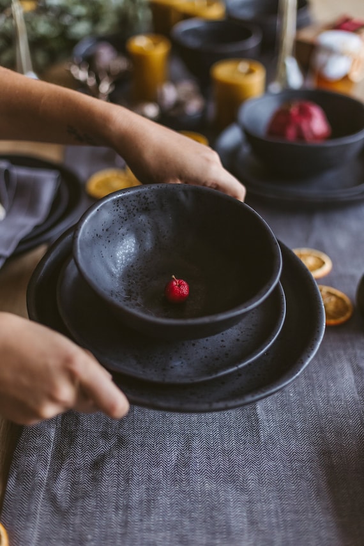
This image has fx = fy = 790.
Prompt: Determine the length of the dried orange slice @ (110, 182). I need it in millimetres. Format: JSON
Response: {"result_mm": 59}

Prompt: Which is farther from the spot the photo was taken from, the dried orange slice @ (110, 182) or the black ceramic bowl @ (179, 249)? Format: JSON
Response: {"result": "dried orange slice"}

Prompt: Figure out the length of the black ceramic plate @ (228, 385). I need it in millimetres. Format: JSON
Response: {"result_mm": 235}

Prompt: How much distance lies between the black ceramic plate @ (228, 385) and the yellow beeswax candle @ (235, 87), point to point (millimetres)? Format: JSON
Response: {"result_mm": 504}

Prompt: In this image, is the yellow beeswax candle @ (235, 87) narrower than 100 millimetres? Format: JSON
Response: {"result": true}

